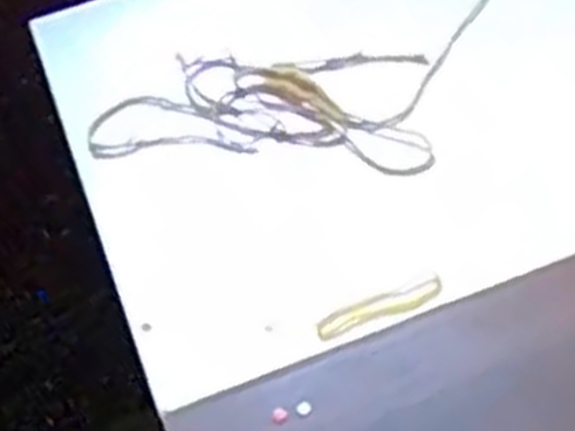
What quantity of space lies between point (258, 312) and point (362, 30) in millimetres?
318

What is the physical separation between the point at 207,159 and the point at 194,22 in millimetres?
170

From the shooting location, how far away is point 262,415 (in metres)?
0.412

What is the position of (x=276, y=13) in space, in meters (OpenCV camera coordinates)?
(-0.007, -0.125, 0.683)

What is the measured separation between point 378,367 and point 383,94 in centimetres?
16.3

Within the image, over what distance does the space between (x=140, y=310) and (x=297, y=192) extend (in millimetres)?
91

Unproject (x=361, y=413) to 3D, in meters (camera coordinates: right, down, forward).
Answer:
(0.028, 0.075, 0.412)

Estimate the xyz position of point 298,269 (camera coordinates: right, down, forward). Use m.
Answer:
(0.005, 0.023, 0.461)

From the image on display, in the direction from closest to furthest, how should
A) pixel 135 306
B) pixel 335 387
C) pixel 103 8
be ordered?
pixel 335 387 → pixel 135 306 → pixel 103 8

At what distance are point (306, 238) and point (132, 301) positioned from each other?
0.078m

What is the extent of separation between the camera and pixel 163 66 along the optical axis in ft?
2.208

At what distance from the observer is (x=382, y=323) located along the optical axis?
437mm

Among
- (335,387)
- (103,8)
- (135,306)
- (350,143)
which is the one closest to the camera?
(335,387)

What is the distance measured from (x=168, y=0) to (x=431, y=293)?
291 mm

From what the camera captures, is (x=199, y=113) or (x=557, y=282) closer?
(x=557, y=282)

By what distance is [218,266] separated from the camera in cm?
46.9

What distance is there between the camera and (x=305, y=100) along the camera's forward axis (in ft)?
1.781

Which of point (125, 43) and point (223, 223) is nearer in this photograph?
point (223, 223)

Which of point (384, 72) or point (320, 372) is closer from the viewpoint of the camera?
point (320, 372)

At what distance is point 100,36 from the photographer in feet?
2.138

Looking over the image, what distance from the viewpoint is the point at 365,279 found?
44.8cm

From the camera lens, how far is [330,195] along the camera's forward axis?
0.491 meters

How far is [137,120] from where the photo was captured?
1.803ft
